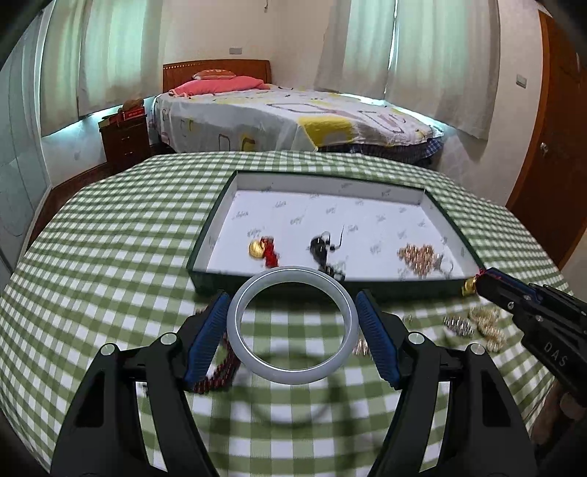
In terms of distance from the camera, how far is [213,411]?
0.118 m

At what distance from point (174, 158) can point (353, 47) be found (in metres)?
1.873

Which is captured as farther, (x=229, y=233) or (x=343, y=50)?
(x=343, y=50)

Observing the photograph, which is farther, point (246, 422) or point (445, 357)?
point (246, 422)

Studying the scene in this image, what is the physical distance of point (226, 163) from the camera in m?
0.437

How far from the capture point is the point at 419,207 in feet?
1.185

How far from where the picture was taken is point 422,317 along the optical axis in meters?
0.192

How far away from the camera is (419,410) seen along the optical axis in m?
0.040

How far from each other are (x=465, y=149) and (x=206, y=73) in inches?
93.38

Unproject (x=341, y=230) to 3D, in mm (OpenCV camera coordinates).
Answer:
(61, -8, 290)

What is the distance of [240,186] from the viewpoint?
349mm

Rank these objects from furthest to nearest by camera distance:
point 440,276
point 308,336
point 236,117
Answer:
point 236,117 > point 440,276 > point 308,336

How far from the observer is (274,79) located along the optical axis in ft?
7.780

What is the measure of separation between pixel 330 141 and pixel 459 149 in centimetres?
136.9

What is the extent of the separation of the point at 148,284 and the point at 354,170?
1.320 feet

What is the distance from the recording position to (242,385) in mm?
138

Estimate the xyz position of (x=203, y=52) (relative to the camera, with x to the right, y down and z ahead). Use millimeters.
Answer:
(-991, -2012, 1709)

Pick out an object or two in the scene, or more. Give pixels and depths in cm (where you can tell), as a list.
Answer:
- green tray (369,284)
- bed (286,117): 56.6 cm
- dark red bead bracelet (216,374)
- pale jade bangle (242,330)
